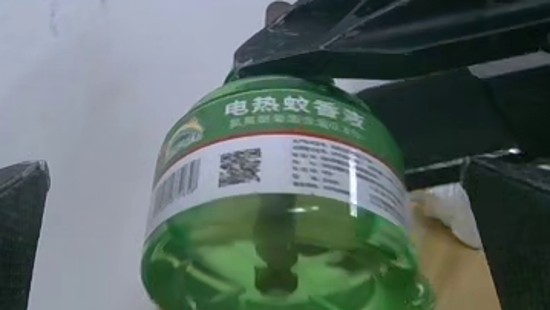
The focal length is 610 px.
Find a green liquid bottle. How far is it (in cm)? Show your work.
Position in the image: (278, 243)
Edge pixels: (153, 193), (406, 230)
Size in the image = √((406 - 153)² + (230 - 193)²) = 256 px
Physical size ≈ 3.8 cm
Distance = focal length × physical size / size in the image = 610 × 3.8 / 256 = 9.1 cm
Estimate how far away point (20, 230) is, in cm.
8.8
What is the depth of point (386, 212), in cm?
8.8
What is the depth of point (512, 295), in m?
0.085
